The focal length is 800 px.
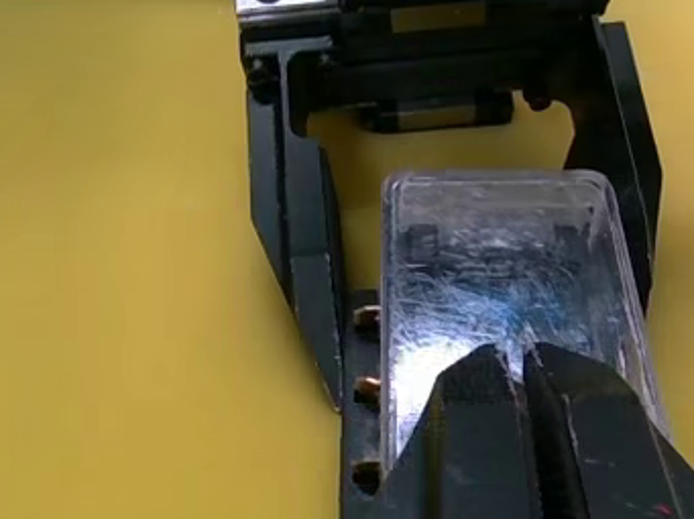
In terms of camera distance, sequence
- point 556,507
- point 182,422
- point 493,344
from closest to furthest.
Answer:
point 556,507 → point 493,344 → point 182,422

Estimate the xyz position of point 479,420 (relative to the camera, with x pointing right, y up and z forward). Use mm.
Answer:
(12, -15, 74)

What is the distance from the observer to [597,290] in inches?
4.65

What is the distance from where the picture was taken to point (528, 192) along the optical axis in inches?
4.82

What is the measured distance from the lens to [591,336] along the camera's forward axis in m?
0.115

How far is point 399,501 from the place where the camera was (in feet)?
0.227

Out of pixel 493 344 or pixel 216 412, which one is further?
pixel 216 412

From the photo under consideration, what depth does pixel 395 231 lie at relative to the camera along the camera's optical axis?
0.406ft

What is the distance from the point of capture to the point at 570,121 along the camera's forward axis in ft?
0.610

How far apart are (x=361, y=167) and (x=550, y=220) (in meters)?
0.064

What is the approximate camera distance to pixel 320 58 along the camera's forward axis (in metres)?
0.162

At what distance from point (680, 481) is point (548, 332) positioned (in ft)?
0.162

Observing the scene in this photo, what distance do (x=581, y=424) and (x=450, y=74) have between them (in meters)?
0.115

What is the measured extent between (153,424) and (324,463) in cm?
3.0

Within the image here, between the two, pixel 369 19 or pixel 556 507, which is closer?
pixel 556 507

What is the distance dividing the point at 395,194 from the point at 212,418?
2.03 inches

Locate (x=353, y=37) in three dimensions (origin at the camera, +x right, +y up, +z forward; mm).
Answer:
(1, 42, 158)

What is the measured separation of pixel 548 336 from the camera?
114 mm

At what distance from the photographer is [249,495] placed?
13.4cm

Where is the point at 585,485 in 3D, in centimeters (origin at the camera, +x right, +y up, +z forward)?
(2.0, -1.9, 6.4)

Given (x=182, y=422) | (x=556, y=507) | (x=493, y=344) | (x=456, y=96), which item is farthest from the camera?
(x=456, y=96)

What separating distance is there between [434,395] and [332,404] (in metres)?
0.052

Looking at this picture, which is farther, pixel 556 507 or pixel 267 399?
pixel 267 399
